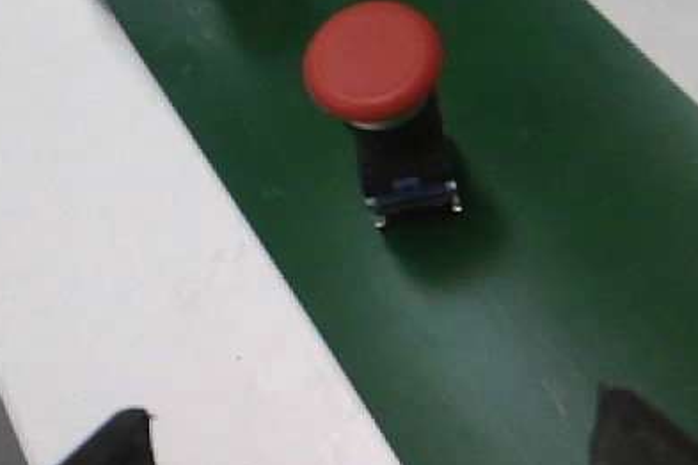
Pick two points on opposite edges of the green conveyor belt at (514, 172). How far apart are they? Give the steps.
True size ≈ 14.2 cm
Opposite edges: (306, 307), (664, 77)
Size in pixels = √((664 − 306)² + (307 − 77)²) = 426 px
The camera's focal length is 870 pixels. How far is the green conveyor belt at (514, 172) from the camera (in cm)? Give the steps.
Depth = focal length × true size ÷ size in pixels = 870 × 14.2 ÷ 426 = 29.0 cm
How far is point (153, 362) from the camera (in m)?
0.364
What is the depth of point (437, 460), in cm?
25.8
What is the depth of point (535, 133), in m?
0.296
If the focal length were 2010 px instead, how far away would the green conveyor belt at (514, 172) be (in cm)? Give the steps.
Depth = focal length × true size ÷ size in pixels = 2010 × 14.2 ÷ 426 = 67.0 cm
